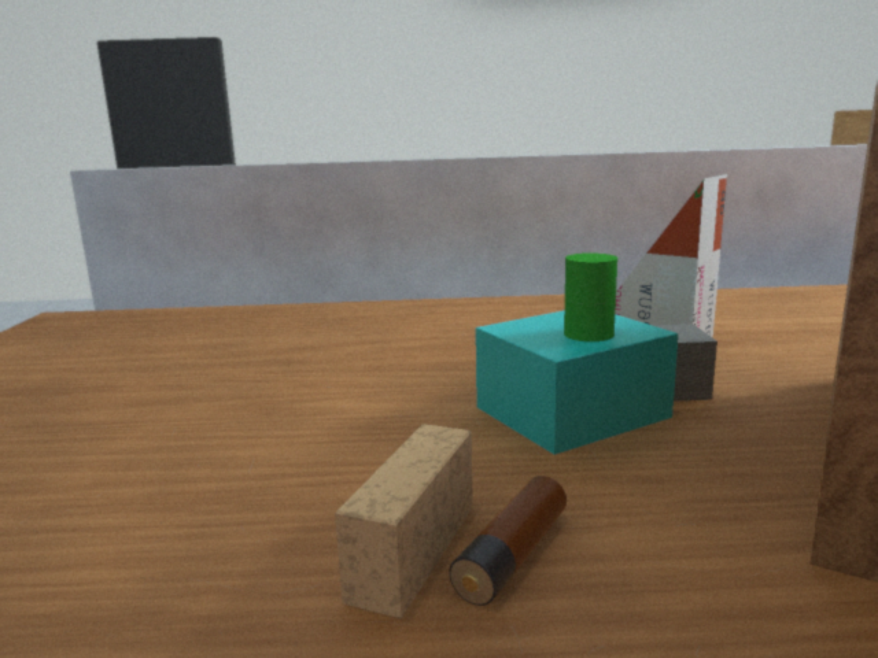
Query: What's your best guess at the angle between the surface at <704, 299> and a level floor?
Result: ~90 deg
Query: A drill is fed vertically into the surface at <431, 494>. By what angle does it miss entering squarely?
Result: ~89 deg
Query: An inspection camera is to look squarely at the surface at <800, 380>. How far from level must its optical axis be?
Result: ~90 deg
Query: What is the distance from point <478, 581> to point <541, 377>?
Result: ~130 millimetres
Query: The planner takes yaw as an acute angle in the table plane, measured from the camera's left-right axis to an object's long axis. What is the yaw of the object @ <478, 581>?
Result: ~58 deg
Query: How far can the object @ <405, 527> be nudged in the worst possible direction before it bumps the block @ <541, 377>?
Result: ~64 millimetres
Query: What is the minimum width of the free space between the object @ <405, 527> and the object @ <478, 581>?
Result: ~11 millimetres
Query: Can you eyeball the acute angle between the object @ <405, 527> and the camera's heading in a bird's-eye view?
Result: ~22 deg
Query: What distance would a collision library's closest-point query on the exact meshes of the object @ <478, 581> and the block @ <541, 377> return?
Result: ~53 millimetres
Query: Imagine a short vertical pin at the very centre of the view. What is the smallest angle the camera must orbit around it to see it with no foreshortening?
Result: ~16 deg
